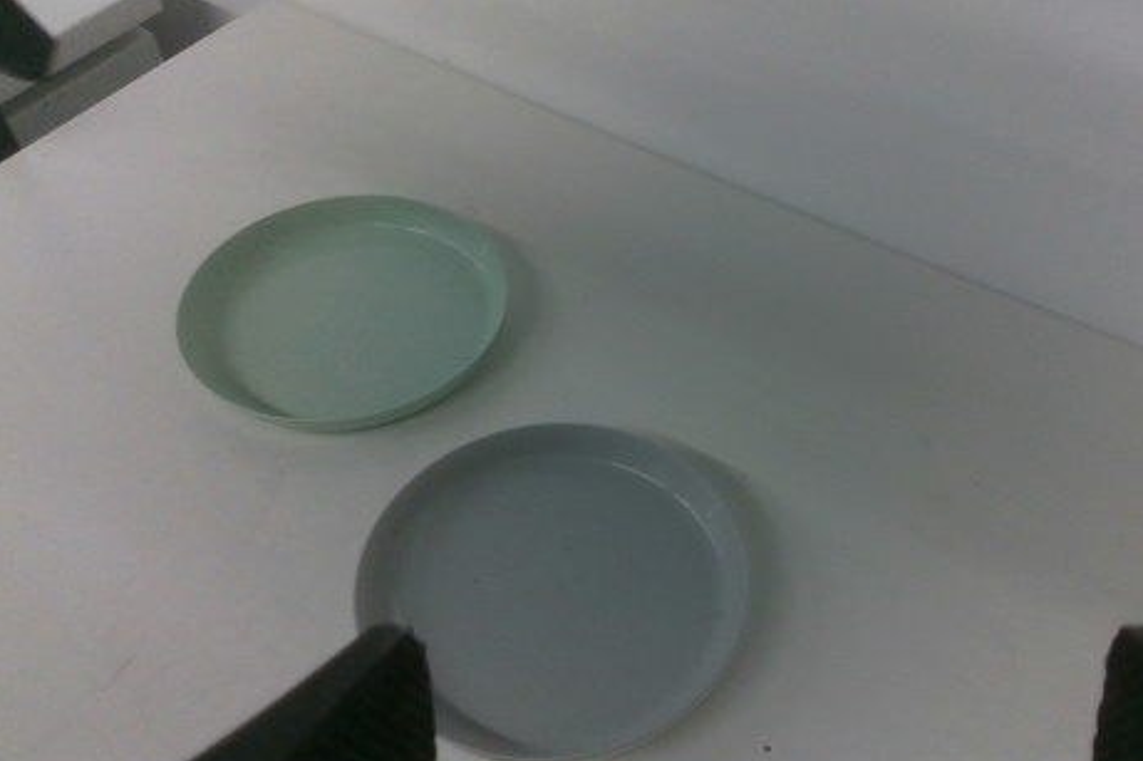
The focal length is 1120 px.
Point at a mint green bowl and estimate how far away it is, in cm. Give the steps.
Location: (345, 301)
Opposite edges: (179, 313), (504, 313)
Span in pixels = 504 - 179 = 325 px
Real span ≈ 18.3 cm
Distance = focal length × real span / span in pixels = 1120 × 18.3 / 325 = 63.1 cm
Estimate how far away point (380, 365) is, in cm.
63.7
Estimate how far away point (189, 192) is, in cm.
75.1
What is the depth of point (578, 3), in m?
0.75
